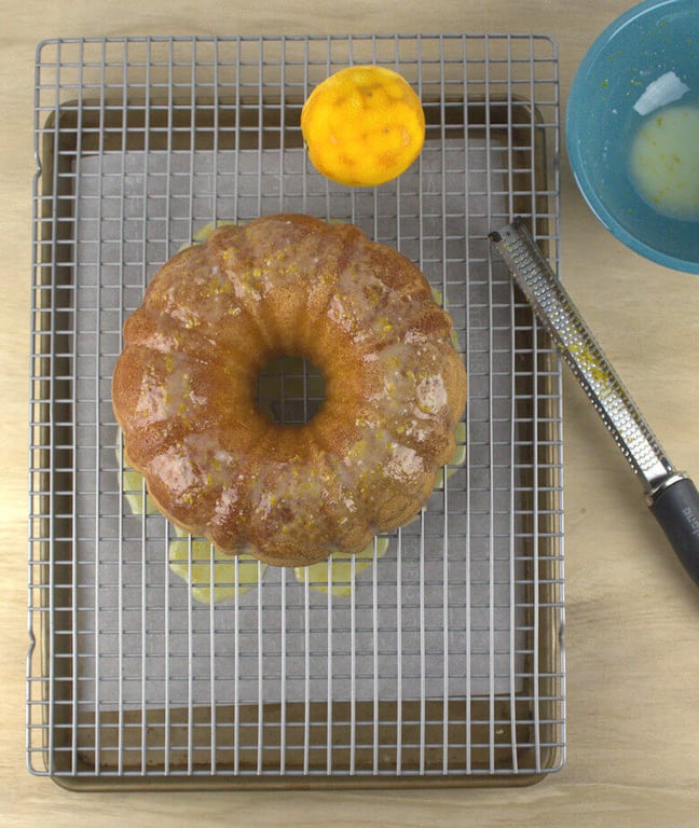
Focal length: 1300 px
Prompt: Let me know the depth of the bundt cake @ (258,328). Report lengths in cm. Round it. Digits only.
Response: 81

Prompt: How long is the metal grid of cooling rack from one end to the other in cm? Round it. Digits only.
Response: 49

Prompt: Let's figure out how wide the bundt cake @ (258,328) is. Report lengths in cm. Round it. Digits only.
Response: 21

Prompt: the metal grid of cooling rack, width
Report lengths in cm. Round it. Digits only.
Response: 35

Prompt: How distant is the metal grid of cooling rack @ (426,579) from the bundt cake @ (258,328) in cm? Round it. Digits only.
Response: 20

